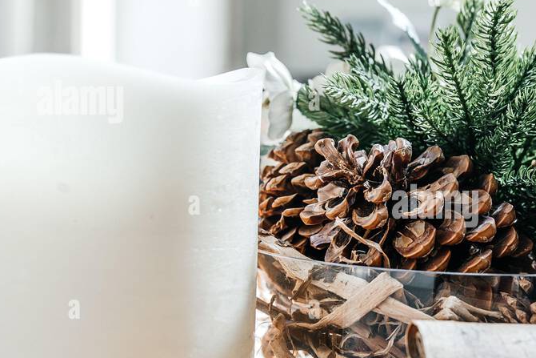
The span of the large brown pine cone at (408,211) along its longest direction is 8.1 cm.
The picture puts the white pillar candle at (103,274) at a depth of 47.7 cm.
